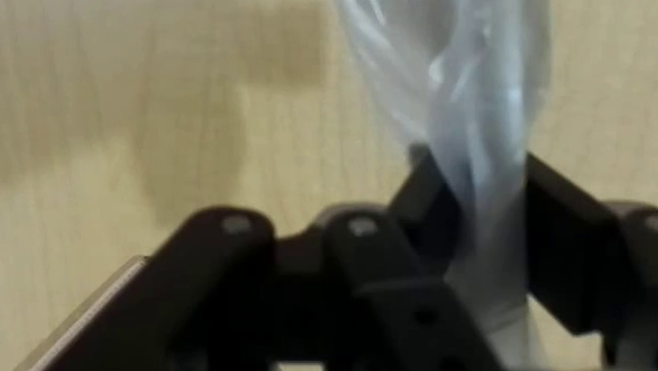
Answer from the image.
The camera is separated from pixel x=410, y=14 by 0.151 m.
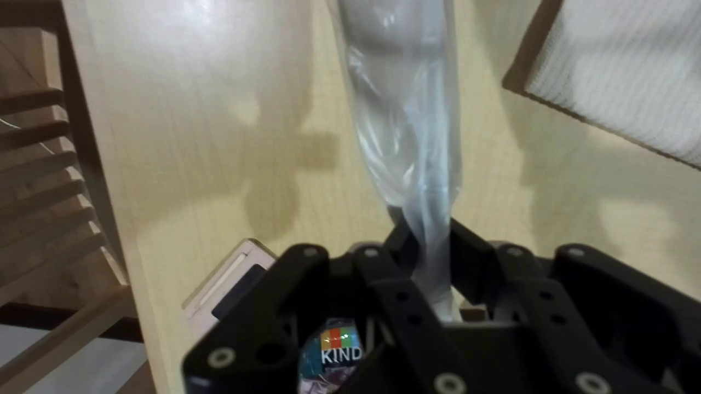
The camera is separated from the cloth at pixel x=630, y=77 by 0.248 m.
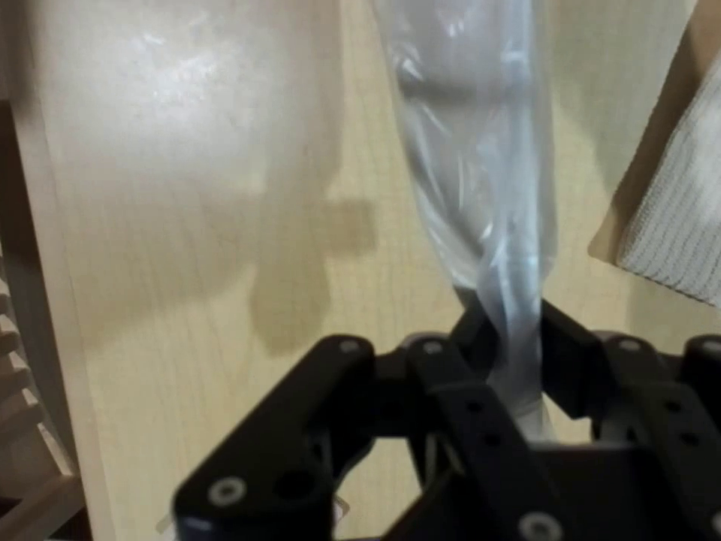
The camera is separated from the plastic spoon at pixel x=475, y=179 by 0.153 m.
